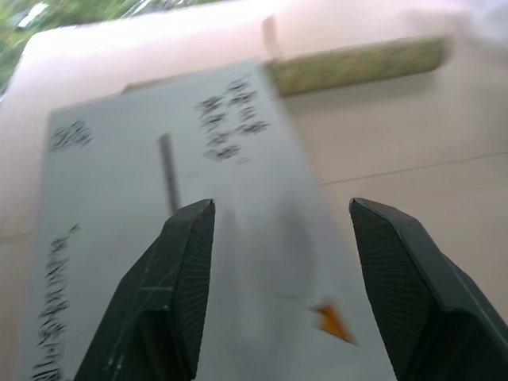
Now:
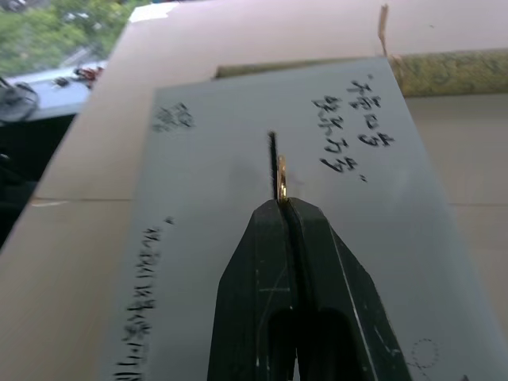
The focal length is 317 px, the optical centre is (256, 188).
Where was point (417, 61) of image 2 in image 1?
[305, 60]
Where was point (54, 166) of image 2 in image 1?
out of view
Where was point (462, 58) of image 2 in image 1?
[341, 54]
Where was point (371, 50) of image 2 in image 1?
[268, 54]
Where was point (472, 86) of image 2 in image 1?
[354, 77]
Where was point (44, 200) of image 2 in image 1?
out of view
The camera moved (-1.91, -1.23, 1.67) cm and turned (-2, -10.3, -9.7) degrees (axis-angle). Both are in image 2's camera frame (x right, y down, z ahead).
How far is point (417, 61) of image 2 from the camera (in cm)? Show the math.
Match in image 1: (305, 60)
Lens distortion: small
With the camera's turn undone = (305, 60) rotated by (2, 10.3, 9.7) degrees = (390, 56)
Parallax in x = 390 - 417 = -27 px
Pixels from centre = 390 - 256 = 134 px
Depth = (focal length · move right - pixels from centre · move ahead) / parallax = (317 · (-1.91) - 134 · 1.67) / (-27) = (-605.47 - 223.78) / (-27) = -829.25 / (-27) = 30.7 cm
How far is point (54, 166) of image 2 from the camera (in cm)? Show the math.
Match in image 1: out of view, so can't triangulate
Depth by eye ≈ 37.4 cm
